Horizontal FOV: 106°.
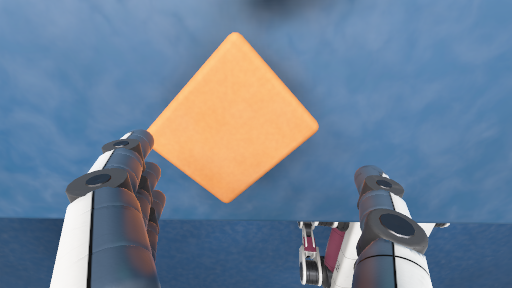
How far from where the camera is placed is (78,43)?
235 mm

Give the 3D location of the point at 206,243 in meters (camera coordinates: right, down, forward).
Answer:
(-0.362, 0.727, 1.419)

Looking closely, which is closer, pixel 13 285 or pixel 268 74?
pixel 268 74

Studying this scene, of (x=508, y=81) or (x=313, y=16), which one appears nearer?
(x=313, y=16)

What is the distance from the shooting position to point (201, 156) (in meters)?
0.20

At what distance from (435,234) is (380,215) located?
193.1cm

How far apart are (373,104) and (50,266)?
2.35 meters

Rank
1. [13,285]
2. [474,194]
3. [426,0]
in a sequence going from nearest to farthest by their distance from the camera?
1. [426,0]
2. [474,194]
3. [13,285]

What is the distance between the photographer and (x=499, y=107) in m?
0.28

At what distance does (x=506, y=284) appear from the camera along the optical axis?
167.3 cm

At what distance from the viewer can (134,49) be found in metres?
0.24

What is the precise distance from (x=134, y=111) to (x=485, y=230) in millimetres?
2256

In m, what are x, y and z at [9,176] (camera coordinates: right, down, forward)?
(-0.392, 0.052, 0.309)

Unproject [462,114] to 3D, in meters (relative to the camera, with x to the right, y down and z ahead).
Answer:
(0.296, -0.042, 0.278)

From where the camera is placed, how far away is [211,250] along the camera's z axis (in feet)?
4.75

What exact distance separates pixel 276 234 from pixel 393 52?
1.38 meters

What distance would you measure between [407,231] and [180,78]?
26.5 cm

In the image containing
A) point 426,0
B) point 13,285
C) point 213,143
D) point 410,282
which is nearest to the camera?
point 410,282

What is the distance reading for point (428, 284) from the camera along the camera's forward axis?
0.06m

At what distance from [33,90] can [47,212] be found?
22.0cm

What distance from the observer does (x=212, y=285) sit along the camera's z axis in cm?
162.0

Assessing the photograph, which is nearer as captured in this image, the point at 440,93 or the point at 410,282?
the point at 410,282

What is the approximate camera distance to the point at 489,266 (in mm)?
1571
